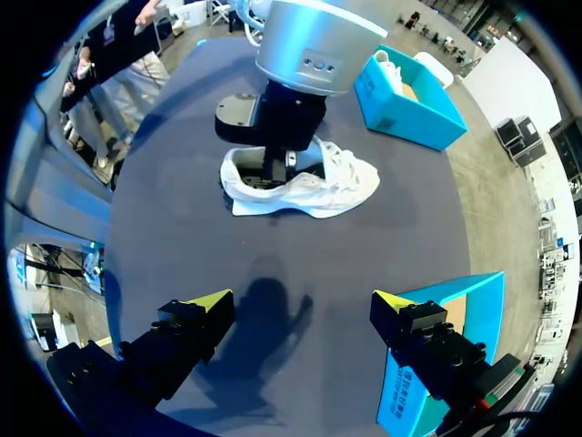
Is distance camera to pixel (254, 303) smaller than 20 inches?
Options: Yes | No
Yes
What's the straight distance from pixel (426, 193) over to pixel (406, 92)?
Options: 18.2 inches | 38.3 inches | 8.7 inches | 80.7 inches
18.2 inches
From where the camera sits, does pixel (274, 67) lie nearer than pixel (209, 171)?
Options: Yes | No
Yes
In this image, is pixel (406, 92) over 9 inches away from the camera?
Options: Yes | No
Yes
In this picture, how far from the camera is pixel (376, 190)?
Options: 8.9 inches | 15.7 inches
15.7 inches
